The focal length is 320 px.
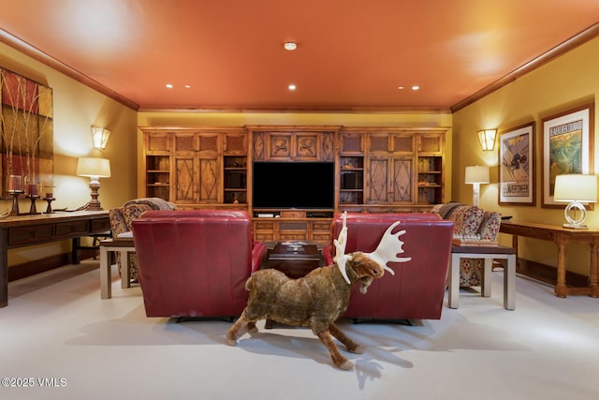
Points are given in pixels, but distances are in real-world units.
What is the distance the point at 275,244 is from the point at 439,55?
3.07m

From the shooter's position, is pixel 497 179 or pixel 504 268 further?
pixel 497 179

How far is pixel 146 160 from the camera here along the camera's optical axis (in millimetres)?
6051

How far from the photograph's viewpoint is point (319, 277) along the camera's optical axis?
190 centimetres

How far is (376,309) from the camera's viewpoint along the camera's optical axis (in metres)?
2.23

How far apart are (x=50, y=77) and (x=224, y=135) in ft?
8.70

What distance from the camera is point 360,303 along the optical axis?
2.23m

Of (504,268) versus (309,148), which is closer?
(504,268)

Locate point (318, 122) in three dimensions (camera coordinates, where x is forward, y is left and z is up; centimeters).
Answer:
(643, -39, 157)

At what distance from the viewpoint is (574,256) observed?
3.53 m

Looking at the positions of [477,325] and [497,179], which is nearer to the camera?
[477,325]

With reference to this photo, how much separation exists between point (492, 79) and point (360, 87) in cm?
194

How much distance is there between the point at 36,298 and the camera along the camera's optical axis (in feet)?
9.89

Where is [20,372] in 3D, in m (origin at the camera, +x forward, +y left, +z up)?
(1.73, 1.52, -0.94)

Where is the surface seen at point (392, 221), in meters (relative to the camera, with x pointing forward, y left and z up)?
(2.05, -0.60, -0.14)

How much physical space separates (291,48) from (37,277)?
159 inches

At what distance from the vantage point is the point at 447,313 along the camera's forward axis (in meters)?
2.65

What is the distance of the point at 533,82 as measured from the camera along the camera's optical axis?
4.23m

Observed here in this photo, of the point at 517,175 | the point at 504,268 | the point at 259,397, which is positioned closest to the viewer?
the point at 259,397

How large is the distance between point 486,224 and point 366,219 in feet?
5.75

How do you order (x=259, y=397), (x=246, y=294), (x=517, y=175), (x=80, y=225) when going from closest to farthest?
(x=259, y=397)
(x=246, y=294)
(x=80, y=225)
(x=517, y=175)

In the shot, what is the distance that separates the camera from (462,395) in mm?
1536

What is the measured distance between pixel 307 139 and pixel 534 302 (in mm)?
4200
